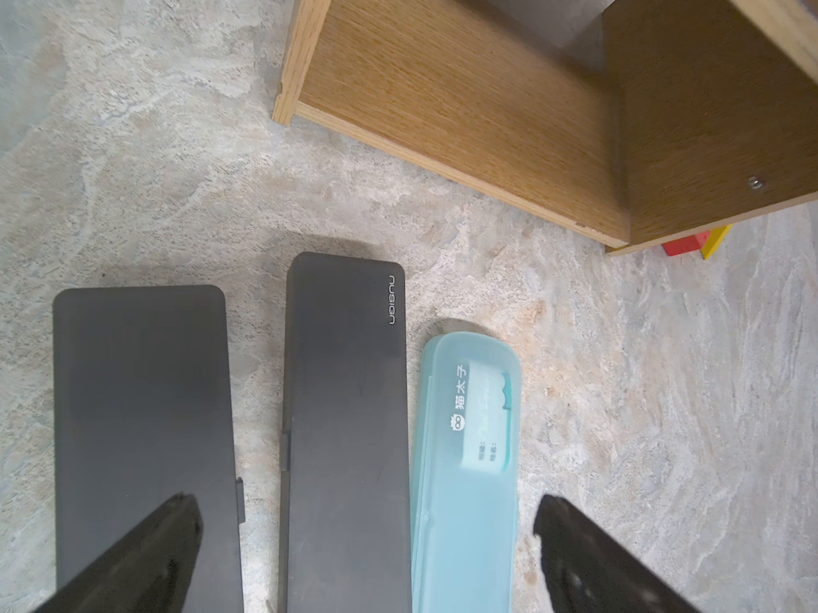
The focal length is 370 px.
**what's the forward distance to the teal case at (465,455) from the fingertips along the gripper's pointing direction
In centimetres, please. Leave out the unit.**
10.1

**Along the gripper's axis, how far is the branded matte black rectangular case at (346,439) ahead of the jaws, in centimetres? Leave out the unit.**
8.0

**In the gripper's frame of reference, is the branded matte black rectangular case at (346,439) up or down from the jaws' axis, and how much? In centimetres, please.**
6.1 down

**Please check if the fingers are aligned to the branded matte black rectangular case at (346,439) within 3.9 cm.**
No

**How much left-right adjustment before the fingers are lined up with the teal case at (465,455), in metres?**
0.060 right

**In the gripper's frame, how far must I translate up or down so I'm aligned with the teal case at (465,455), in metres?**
0.096 down

